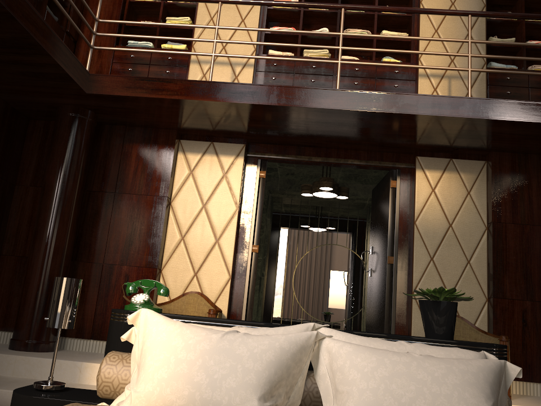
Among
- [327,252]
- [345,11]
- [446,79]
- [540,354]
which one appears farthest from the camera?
[327,252]

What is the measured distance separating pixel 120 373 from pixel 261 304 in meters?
4.19

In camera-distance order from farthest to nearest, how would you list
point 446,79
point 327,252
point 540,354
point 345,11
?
1. point 327,252
2. point 345,11
3. point 446,79
4. point 540,354

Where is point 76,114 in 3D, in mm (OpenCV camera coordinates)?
(-1577, -721, 4072)

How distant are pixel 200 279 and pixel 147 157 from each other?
1.16m

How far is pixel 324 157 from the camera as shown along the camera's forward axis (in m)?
4.48

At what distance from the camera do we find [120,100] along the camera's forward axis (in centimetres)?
387

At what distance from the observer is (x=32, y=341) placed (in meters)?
3.68

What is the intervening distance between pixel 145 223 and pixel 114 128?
917mm

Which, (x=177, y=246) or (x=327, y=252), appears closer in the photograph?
(x=177, y=246)

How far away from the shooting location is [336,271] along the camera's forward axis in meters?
6.04

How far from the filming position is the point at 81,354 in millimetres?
3779

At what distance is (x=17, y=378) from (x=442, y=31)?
4423 millimetres

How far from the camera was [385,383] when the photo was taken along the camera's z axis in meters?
1.16

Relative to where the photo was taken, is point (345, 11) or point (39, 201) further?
point (345, 11)

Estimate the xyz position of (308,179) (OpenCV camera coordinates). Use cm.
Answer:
(45, -28, 592)

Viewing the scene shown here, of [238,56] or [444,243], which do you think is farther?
[444,243]

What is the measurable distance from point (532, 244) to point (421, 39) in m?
1.86

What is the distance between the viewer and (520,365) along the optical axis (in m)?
3.81

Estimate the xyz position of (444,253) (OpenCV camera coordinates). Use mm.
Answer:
(1442, 417, 4118)

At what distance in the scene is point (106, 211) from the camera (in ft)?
14.0

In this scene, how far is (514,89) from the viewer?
14.7 feet

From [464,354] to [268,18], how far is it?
13.9ft
